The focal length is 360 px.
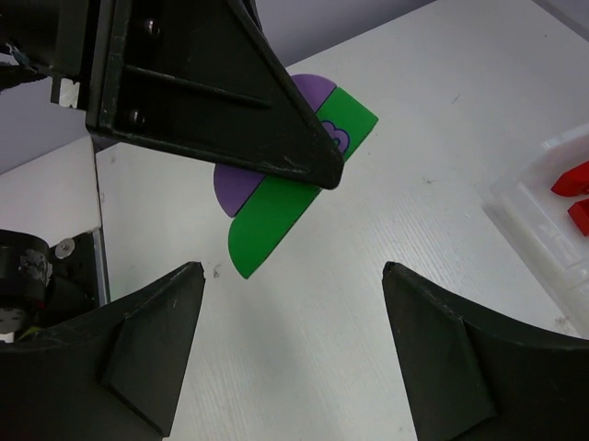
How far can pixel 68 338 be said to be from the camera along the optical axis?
72 mm

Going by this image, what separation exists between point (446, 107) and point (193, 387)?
17.80 inches

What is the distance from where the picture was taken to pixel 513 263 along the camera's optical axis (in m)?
0.364

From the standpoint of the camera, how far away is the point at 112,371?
7.8 cm

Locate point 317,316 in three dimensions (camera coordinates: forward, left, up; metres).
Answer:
(0.382, -0.027, -0.103)

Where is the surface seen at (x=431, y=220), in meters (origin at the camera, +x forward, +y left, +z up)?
(0.404, -0.156, -0.002)

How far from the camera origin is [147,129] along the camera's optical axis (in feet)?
0.421

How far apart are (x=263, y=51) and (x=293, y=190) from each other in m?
0.050

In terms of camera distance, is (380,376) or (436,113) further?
(436,113)

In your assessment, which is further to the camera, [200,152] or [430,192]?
[430,192]

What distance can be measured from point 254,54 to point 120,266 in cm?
41.6

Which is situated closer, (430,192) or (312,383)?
(312,383)

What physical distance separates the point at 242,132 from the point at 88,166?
0.526 metres

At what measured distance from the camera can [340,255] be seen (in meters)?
0.407

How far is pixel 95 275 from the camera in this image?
0.456m

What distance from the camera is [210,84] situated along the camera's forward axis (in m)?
0.125

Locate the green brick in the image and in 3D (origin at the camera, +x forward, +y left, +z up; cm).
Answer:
(277, 216), at (14.2, 0.5, 0.1)

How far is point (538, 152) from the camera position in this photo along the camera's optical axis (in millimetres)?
337
